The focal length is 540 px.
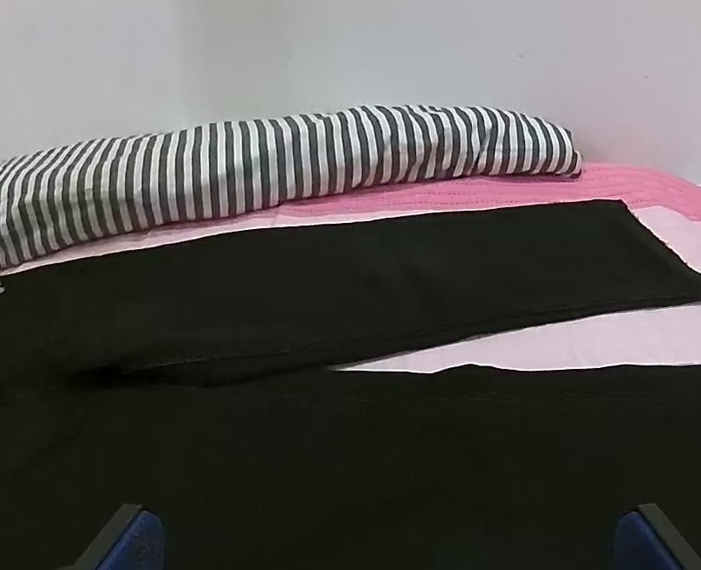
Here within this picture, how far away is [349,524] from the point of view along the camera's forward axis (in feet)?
0.813

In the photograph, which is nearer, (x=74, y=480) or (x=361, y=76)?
(x=74, y=480)

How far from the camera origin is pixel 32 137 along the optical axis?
637 millimetres

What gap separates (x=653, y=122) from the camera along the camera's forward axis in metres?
0.688

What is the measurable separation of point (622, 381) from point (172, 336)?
0.326m

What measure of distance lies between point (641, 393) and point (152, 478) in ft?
0.985

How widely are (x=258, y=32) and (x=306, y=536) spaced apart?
577 mm

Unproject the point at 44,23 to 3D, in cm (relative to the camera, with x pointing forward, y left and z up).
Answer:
(56.1, 40.1, 35.3)

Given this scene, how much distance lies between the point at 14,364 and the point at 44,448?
130 mm

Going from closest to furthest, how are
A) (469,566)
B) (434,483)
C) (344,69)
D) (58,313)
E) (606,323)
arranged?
(469,566), (434,483), (606,323), (58,313), (344,69)

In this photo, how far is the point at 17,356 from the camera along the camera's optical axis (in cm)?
39.7

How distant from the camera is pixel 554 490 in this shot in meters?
0.251

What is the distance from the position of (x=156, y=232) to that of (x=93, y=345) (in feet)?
0.635

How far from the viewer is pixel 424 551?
9.11 inches

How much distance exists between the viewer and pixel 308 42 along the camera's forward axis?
2.040 ft

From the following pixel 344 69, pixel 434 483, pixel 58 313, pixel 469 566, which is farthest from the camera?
pixel 344 69

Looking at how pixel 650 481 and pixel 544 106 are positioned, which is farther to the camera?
pixel 544 106

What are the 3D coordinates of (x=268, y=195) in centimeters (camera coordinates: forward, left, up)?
(56.5, 8.7, 9.6)

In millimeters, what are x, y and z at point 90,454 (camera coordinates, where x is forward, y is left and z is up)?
(292, 162, -99)

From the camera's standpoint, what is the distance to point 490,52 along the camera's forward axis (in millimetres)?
637

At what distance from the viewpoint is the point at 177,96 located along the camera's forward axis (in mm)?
639

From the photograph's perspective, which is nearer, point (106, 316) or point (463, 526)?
point (463, 526)

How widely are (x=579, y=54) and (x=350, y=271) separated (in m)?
0.467
